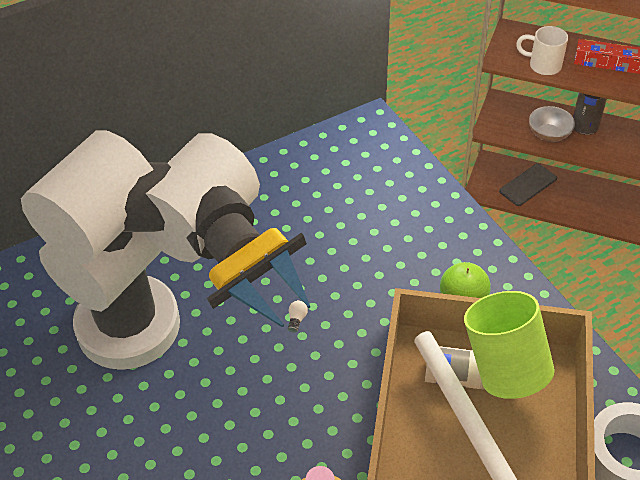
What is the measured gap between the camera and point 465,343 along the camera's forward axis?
1.312m

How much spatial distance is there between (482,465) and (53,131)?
73.7cm

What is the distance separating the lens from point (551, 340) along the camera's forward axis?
1303mm

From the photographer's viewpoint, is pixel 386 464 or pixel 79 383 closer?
pixel 386 464

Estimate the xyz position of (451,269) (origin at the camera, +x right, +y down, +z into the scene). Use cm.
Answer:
(18.3, 4.1, 132.5)

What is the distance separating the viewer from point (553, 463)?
1.194 m

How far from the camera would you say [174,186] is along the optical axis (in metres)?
1.113

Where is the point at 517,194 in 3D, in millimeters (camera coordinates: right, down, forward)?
(507, -117, 2445)

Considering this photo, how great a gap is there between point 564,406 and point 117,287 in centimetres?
59.5

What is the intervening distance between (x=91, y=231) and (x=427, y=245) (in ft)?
1.804

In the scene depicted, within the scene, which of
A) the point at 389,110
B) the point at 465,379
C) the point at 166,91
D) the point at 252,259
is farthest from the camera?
the point at 389,110

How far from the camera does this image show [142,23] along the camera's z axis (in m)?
1.290

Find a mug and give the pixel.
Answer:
(512, 351)

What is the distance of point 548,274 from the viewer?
2.300 metres

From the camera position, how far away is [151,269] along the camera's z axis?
141.1 centimetres

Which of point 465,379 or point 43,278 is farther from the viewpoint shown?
point 43,278

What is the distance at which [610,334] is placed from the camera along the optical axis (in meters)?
2.185

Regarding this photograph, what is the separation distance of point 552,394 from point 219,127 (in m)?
0.646
